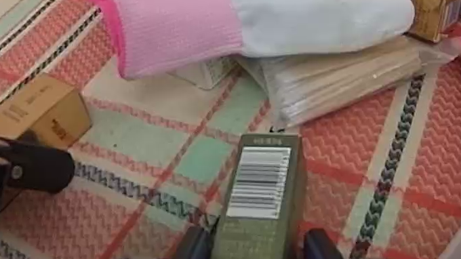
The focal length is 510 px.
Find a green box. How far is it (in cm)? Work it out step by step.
Pixel: (256, 220)
Opposite edges: (220, 216), (296, 228)
Span in pixels = √((296 − 220)² + (228 − 216)²) = 77 px
Actual span ≈ 2.2 cm
Depth = focal length × actual span ÷ span in pixels = 510 × 2.2 ÷ 77 = 14.6 cm
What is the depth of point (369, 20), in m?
0.212
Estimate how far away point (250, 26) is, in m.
0.215
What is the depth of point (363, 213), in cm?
17.9
